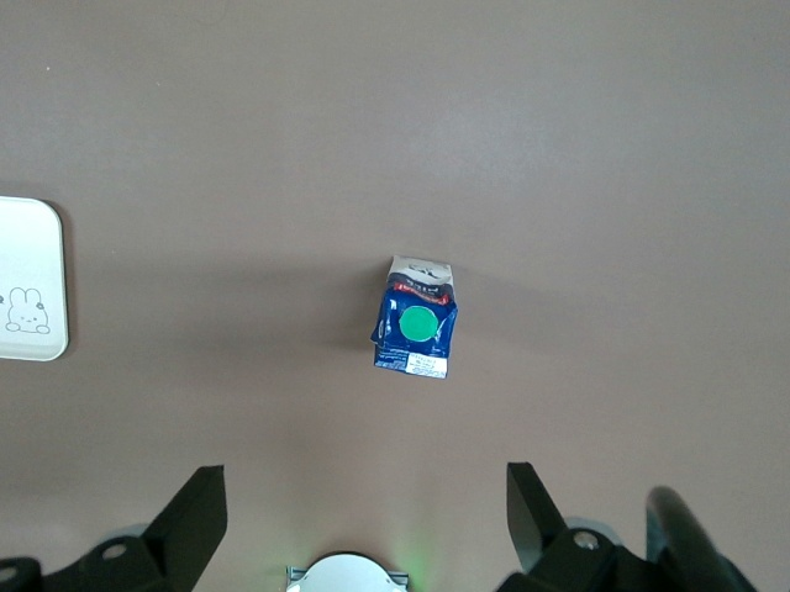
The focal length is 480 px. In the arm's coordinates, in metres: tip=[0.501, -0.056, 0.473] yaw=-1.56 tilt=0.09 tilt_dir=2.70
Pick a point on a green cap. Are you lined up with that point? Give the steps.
Green cap: pixel (417, 321)
Going straight down, the gripper lands at: (395, 300)
Offset right in the picture ≈ 0.021 m
Offset up in the picture ≈ -0.016 m
Picture right, in the arm's axes = (cos(yaw), sin(yaw)) = (cos(-1.56), sin(-1.56)) = (0.011, -1.000)
Picture up, in the arm's axes = (-sin(yaw), cos(yaw)) = (1.000, 0.011)
Move = offset right · picture right + offset up · picture up = 0.021 · (0.011, -1.000) + (-0.016) · (1.000, 0.011) = (-0.016, -0.021) m
Goal = tip + move = (0.501, -0.056) + (-0.016, -0.021) = (0.485, -0.077) m
Length of the move = √((-0.016)² + (-0.021)²) = 0.026 m
Lined up (within 0.02 m)? 0.026 ≥ 0.02, so no
